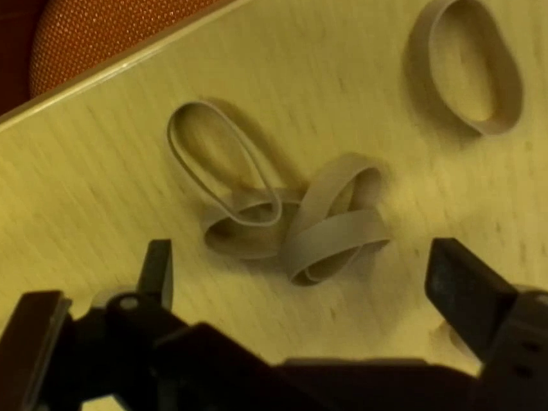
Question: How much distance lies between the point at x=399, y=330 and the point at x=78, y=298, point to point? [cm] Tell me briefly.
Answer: I get 15.1 centimetres.

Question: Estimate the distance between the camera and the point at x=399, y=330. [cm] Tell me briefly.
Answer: Close to 23.2 centimetres.

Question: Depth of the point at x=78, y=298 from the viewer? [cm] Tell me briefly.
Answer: Close to 20.4 centimetres.

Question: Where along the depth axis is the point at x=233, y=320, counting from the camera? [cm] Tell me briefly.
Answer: That's 21.9 centimetres.

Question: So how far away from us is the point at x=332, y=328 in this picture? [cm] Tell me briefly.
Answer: It's about 22.8 centimetres away.

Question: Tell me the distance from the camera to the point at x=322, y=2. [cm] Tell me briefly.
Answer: Close to 15.9 centimetres.

